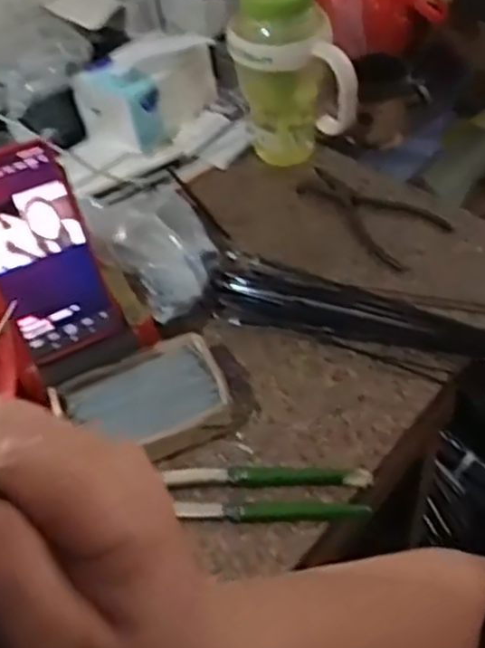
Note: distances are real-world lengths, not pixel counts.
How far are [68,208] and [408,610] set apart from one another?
389 millimetres

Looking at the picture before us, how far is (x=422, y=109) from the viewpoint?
2.913 ft

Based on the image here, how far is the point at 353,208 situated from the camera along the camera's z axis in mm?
759

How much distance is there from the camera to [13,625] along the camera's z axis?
0.17 m

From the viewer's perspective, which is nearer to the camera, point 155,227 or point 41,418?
point 41,418

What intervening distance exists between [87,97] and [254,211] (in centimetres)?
24.0

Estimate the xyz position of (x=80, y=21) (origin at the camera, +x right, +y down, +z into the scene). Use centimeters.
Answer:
(-20.6, -38.3, 86.1)

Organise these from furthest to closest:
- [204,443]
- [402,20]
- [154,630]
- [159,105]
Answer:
[402,20]
[159,105]
[204,443]
[154,630]

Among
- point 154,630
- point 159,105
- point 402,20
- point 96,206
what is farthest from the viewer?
point 402,20

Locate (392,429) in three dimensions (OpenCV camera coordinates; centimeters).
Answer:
(12.4, 8.7, 58.1)

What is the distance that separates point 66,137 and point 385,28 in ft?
1.57

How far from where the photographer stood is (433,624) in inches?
11.50

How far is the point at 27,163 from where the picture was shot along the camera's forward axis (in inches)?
20.88

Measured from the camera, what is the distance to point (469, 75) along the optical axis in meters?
1.05

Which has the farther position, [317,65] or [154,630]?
[317,65]

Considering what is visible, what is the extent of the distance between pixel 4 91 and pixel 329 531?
58.3 cm

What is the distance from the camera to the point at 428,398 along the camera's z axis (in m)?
0.59

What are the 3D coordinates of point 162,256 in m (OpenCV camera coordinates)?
(-0.075, -0.064, 0.661)

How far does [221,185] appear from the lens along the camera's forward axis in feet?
2.66

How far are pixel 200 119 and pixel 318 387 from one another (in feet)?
1.30

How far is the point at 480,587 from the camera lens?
32.0cm

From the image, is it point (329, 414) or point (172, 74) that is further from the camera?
point (172, 74)

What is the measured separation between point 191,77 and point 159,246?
28.1 centimetres
